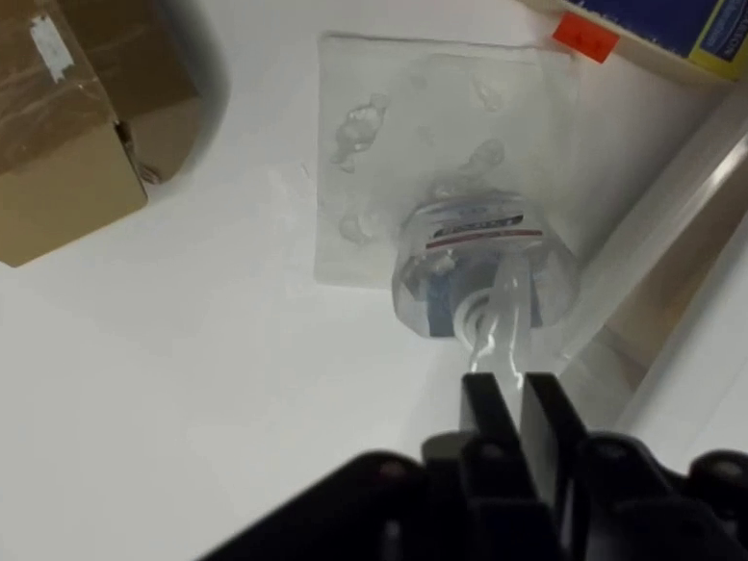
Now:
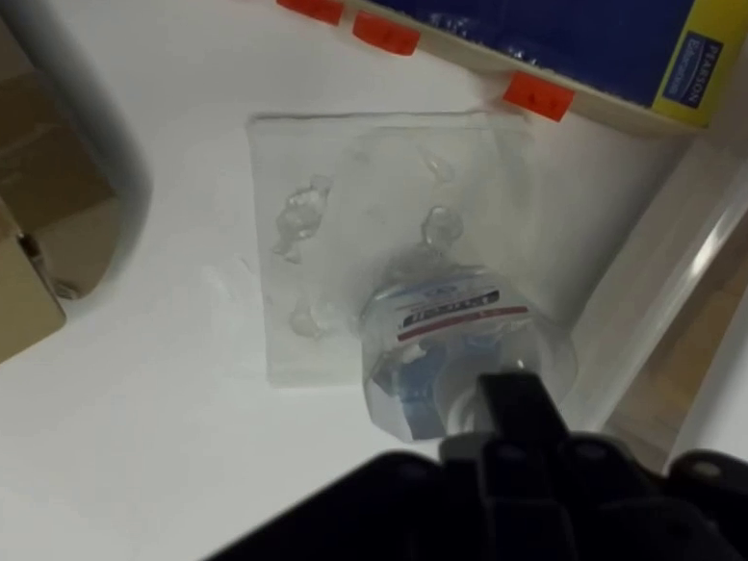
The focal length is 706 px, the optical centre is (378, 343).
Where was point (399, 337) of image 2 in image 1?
[427, 246]
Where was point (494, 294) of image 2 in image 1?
[518, 218]
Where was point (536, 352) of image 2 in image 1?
[549, 271]
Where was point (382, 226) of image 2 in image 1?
[431, 147]
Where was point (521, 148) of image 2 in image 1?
[566, 85]
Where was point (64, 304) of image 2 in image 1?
[148, 187]
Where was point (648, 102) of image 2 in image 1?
[685, 52]
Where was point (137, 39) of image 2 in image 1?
out of view
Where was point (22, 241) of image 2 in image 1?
[117, 127]
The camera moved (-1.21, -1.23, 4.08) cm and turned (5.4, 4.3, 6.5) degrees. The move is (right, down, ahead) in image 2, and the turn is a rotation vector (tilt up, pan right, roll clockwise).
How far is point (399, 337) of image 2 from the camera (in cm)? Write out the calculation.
Same point in image 1: (427, 246)
Lens distortion: small
Corrected for the turn = (427, 246) rotated by (-5.4, -4.3, -6.5) degrees = (366, 311)
Parallax in x = 366 − 399 = -33 px
Pixels from centre = 366 − 378 = -12 px
Depth = (focal length × move right − pixels from centre × move ahead) / parallax = (706 × (-1.21) − (-12) × 4.08) / (-33) = (-854.26 − (-48.96)) / (-33) = -805.3 / (-33) = 24.4 cm
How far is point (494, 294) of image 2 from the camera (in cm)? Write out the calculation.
Same point in image 1: (518, 218)
Lens distortion: small
Corrected for the turn = (518, 218) rotated by (-5.4, -4.3, -6.5) degrees = (451, 275)
Parallax in x = 451 − 494 = -43 px
Pixels from centre = 451 − 378 = 73 px
Depth = (focal length × move right − pixels from centre × move ahead) / parallax = (706 × (-1.21) − 73 × 4.08) / (-43) = (-854.26 − 297.84) / (-43) = -1152.1 / (-43) = 26.8 cm
